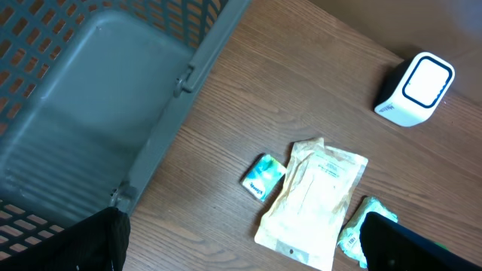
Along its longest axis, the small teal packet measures 7.3 cm.
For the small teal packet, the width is 5.0 cm.
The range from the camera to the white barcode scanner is 45.9 cm.
